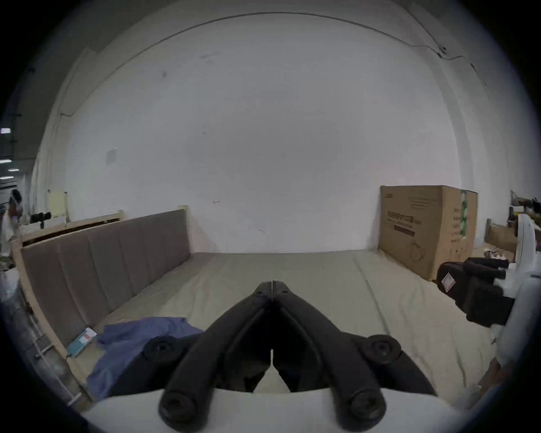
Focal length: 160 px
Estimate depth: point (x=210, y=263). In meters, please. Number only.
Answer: 0.960
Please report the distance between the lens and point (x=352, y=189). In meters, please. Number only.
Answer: 1.060
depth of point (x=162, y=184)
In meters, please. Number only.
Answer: 1.123
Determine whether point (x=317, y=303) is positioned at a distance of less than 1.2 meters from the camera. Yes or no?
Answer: Yes.
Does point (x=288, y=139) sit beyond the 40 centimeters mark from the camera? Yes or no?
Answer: Yes.
